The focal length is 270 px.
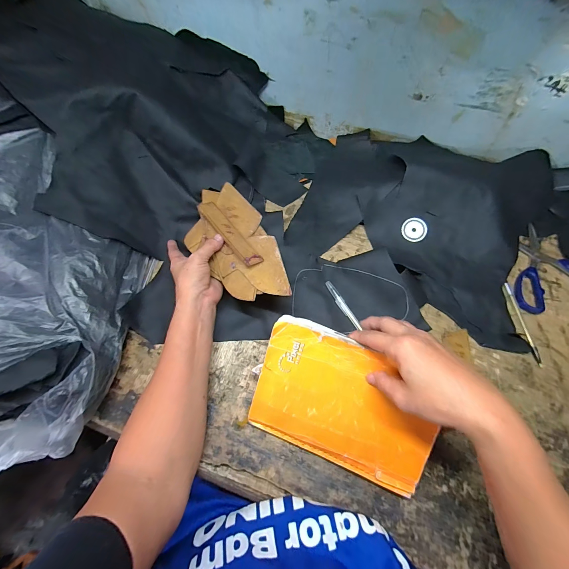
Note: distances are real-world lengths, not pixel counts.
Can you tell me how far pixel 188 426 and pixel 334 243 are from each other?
1.116 ft

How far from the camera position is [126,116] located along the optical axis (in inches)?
16.30

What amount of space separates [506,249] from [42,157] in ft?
2.291

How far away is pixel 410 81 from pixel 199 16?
1.274 feet

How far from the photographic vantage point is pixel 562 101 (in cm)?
41.0

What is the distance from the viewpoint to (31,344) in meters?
0.287

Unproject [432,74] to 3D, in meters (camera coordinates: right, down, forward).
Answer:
(0.239, -0.338, 0.440)

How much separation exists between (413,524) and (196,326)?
337 mm

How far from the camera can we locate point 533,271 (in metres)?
0.435

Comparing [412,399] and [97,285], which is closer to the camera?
[412,399]

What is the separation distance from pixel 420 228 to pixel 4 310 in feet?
1.867

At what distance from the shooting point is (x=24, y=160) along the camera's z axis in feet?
1.163

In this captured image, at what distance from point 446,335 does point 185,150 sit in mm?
513

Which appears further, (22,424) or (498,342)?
(498,342)

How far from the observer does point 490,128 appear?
18.67 inches

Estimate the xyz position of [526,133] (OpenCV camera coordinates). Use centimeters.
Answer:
(40.9, -25.5, 46.1)

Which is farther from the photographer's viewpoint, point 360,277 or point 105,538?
point 360,277

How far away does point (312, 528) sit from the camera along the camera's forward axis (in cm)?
28.0

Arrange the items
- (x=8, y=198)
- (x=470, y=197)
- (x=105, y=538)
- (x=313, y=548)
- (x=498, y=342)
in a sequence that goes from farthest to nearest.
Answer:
(x=470, y=197), (x=498, y=342), (x=8, y=198), (x=313, y=548), (x=105, y=538)

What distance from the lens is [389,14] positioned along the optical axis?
393 millimetres

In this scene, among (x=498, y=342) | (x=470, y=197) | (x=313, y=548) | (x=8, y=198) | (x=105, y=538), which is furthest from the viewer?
(x=470, y=197)

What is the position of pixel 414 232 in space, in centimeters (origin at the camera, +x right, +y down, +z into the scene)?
(22.1, -8.8, 46.1)

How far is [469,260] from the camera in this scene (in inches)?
17.57
